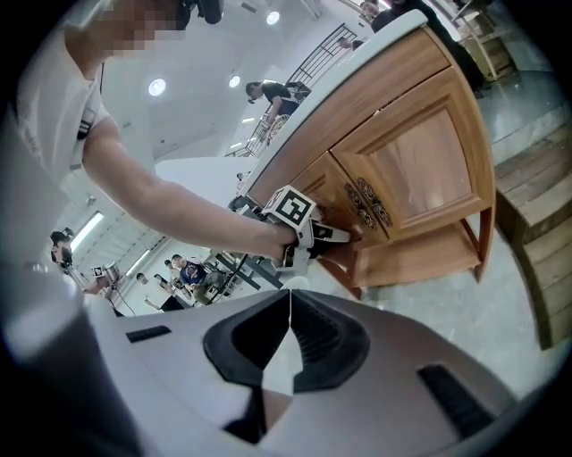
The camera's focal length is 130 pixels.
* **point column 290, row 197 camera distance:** 0.25 meters
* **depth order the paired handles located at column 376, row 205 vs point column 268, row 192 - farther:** point column 268, row 192
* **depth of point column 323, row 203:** 0.33 meters
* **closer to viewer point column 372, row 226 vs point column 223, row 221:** point column 223, row 221
